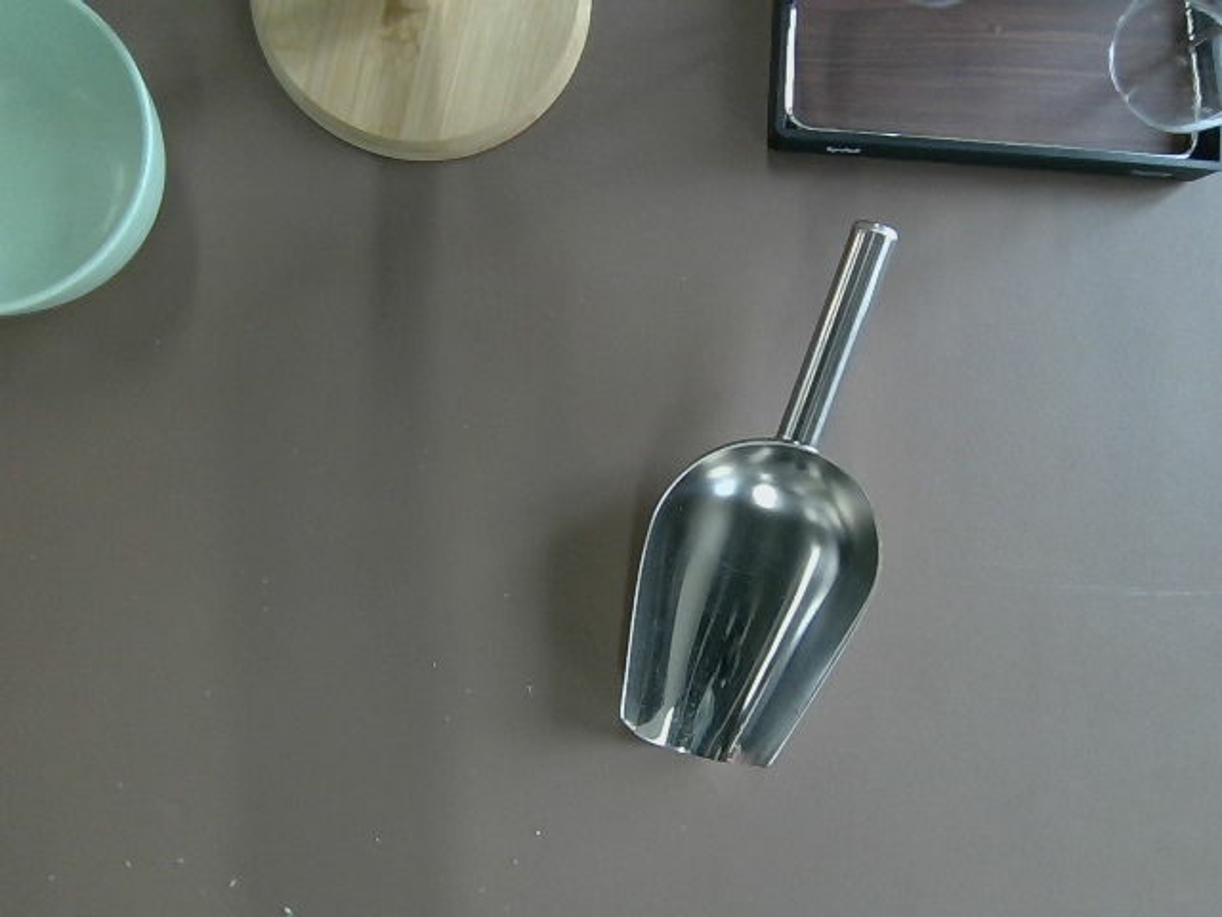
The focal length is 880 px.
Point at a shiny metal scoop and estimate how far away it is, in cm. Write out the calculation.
Location: (747, 591)
Edges: (694, 464), (873, 513)
Apparent size = √((873 − 694)² + (513 − 464)²) = 186 px
True size ≈ 7.5 cm
Distance = focal length × true size / apparent size = 880 × 7.5 / 186 = 35.5 cm
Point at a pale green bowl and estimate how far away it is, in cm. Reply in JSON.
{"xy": [58, 155], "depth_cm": 37.4}
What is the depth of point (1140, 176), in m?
0.41
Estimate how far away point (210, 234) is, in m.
0.39
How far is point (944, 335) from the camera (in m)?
0.41
